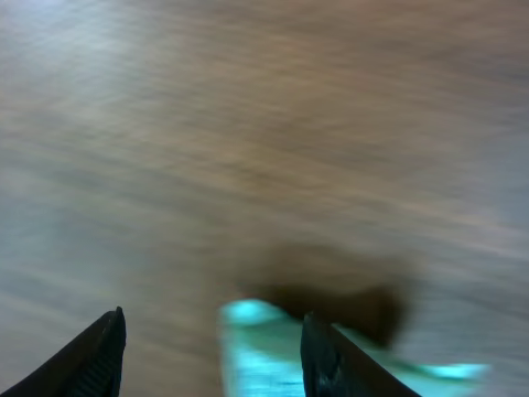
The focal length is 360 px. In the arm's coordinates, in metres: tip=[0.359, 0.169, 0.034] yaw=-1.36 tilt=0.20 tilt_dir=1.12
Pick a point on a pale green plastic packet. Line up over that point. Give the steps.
Pale green plastic packet: at (261, 335)
Spot straight below the gripper: (231, 253)
Error right in the picture ≈ 0.013 m
Error up in the picture ≈ -0.029 m
Picture right, in the arm's axes = (cos(yaw), sin(yaw)) = (cos(-1.36), sin(-1.36)) = (0.209, -0.978)
Picture up, in the arm's axes = (-sin(yaw), cos(yaw)) = (0.978, 0.209)
Move = error right * picture right + error up * picture up = 0.013 * (0.209, -0.978) + (-0.029) * (0.978, 0.209) = (-0.026, -0.019) m
New position = tip + move = (0.359, 0.169) + (-0.026, -0.019) = (0.333, 0.150) m
Distance to move = sqrt((-0.026)^2 + (-0.019)^2) = 0.032 m
Lined up before the move (within 0.02 m)? 0.032 >= 0.02, so no
